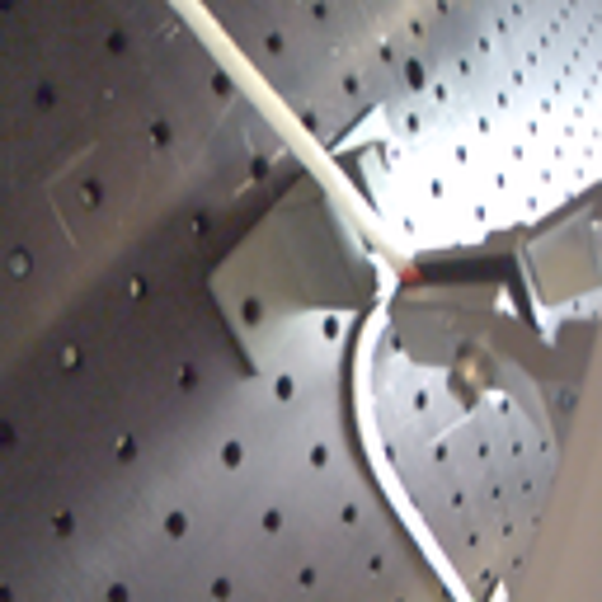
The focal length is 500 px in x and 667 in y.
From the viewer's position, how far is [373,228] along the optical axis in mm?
131

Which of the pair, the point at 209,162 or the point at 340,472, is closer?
the point at 209,162

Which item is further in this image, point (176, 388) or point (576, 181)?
point (576, 181)

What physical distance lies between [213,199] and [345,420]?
77 millimetres

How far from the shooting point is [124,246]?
0.13 meters

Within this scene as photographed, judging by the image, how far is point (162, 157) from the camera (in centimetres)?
13.8

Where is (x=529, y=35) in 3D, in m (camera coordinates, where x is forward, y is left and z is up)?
(0.258, -0.133, 0.121)

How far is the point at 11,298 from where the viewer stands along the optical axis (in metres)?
0.12

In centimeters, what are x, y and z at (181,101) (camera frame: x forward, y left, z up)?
(14.1, 3.7, 4.6)

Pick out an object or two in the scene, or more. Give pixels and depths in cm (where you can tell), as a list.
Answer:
- fixture [298, 261]: 15.7 cm
- cable [289, 119]

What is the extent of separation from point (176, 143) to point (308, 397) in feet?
0.26

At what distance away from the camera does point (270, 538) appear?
6.40 inches

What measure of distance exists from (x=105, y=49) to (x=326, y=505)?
0.450 ft

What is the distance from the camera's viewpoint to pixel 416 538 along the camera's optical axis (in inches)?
7.93

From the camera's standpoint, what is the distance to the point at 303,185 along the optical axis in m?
0.16

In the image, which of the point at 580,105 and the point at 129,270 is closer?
the point at 129,270

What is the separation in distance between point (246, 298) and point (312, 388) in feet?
0.12

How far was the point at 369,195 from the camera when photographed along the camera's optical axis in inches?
5.87
